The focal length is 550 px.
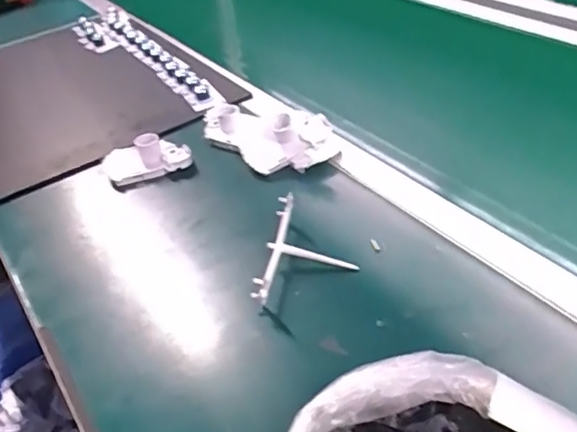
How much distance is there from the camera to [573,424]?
0.327m

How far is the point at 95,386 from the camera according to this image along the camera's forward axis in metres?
0.425

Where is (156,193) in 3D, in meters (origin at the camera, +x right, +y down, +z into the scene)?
(-0.151, -0.025, 0.631)

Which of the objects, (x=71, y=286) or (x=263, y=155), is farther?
(x=263, y=155)

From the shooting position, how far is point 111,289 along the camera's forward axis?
1.714 ft

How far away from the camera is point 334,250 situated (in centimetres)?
52.8

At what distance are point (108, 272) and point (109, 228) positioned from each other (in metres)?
0.070

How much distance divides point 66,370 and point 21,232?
0.196 meters

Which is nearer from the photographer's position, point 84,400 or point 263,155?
point 84,400

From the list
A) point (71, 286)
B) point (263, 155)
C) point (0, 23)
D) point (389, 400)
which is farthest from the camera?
point (0, 23)

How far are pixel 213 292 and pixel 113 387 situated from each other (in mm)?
115

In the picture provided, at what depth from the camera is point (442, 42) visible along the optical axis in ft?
4.970

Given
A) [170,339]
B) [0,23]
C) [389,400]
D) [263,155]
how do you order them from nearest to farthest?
1. [389,400]
2. [170,339]
3. [263,155]
4. [0,23]

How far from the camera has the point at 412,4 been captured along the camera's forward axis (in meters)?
1.397

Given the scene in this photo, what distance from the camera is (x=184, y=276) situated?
0.518m

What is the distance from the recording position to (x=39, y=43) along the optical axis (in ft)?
3.011

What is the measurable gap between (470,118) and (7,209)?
1.396 m

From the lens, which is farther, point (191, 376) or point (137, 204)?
point (137, 204)

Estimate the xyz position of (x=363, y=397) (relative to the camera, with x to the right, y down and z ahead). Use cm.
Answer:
(4.9, 11.9, 36.2)

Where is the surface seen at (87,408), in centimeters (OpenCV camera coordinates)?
(-14.9, 14.3, 41.1)

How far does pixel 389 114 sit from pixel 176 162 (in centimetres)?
107.6

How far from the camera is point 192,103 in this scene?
747 millimetres

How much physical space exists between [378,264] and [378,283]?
0.022 meters
